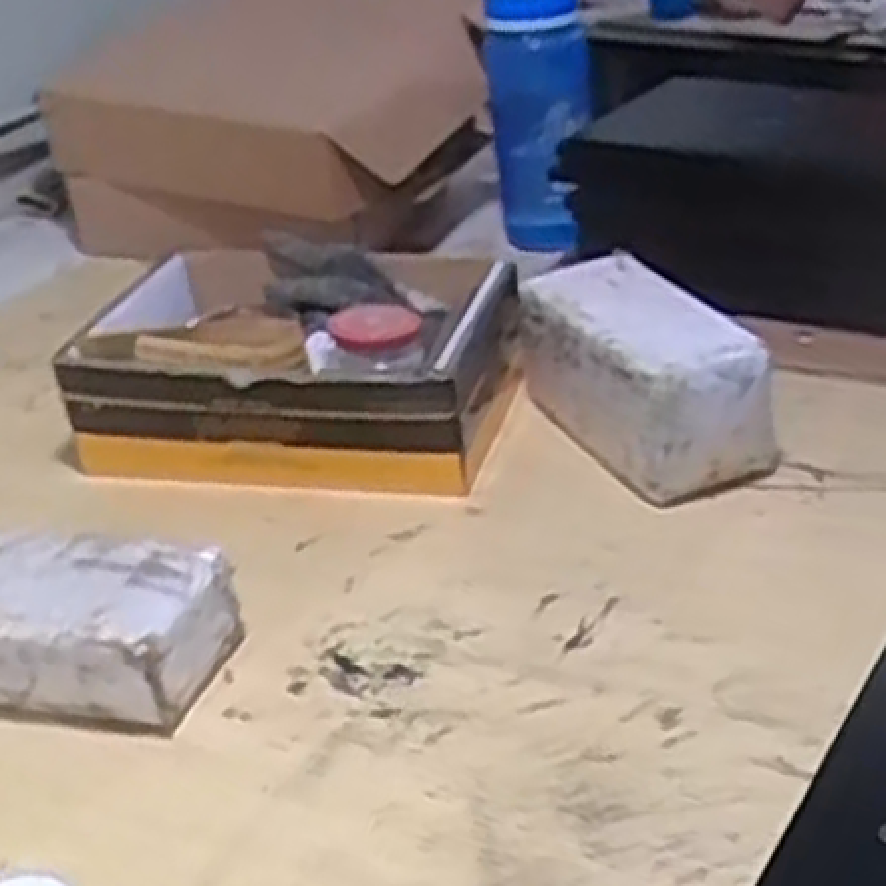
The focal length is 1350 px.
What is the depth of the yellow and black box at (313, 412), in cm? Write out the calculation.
Opposite edges: (51, 358), (518, 379)
Physical size ≈ 37.5 cm
Apparent size = √((518 - 51)² + (379 - 358)²) = 467 px
Depth = focal length · physical size / apparent size = 1350 · 37.5 / 467 = 108.4 cm
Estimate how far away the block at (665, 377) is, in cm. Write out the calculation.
Opposite edges: (519, 289), (780, 459)
Physical size ≈ 23.5 cm
Apparent size = √((780 - 519)² + (459 - 289)²) = 311 px
Depth = focal length · physical size / apparent size = 1350 · 23.5 / 311 = 102.0 cm
